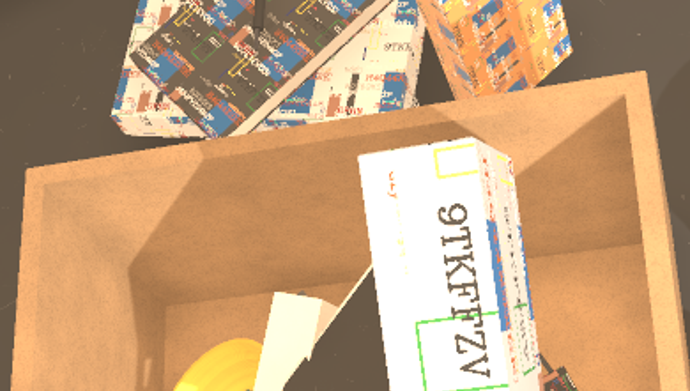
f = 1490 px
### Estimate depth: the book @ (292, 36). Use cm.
115.2

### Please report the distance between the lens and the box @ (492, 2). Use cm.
103.9

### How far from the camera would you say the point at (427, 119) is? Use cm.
91.3

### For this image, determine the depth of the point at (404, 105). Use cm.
113.5

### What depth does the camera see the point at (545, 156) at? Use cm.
95.3

